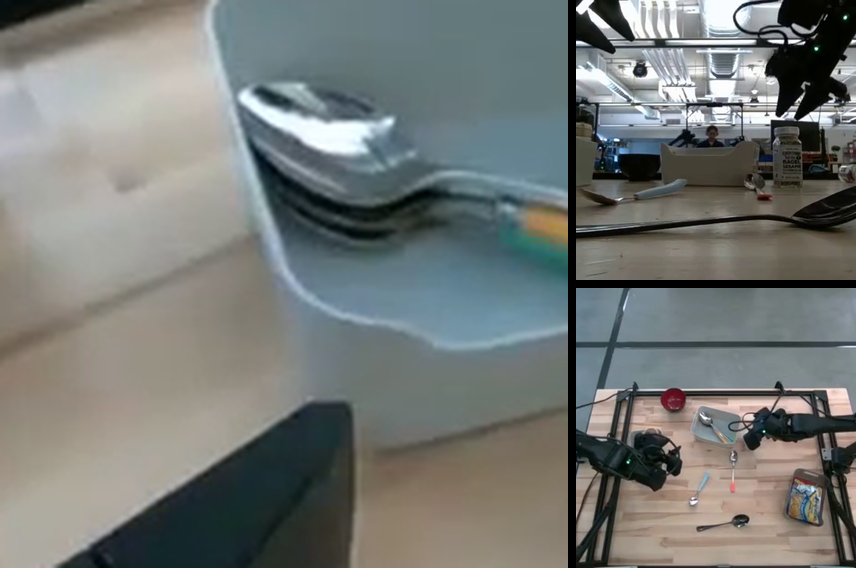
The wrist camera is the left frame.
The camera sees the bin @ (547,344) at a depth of 31.9 cm.
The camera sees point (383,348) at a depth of 30.6 cm.
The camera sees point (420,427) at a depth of 35.1 cm.
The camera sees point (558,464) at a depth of 35.7 cm.
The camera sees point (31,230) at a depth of 41.6 cm.
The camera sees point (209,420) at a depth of 37.1 cm.
